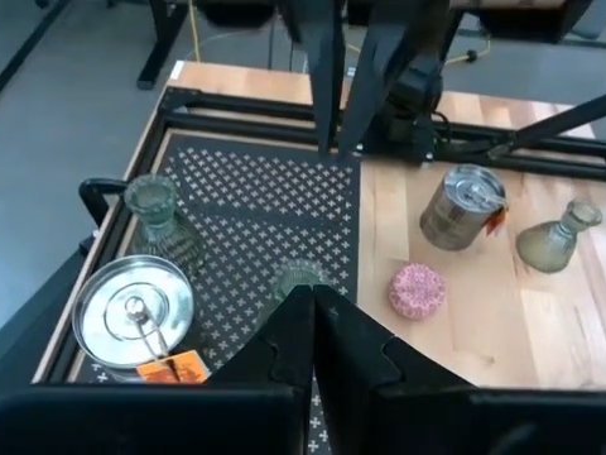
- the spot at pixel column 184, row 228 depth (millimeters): 350
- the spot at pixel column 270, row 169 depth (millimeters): 442
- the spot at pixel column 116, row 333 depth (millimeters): 243
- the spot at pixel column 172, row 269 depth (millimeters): 271
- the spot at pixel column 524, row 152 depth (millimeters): 675
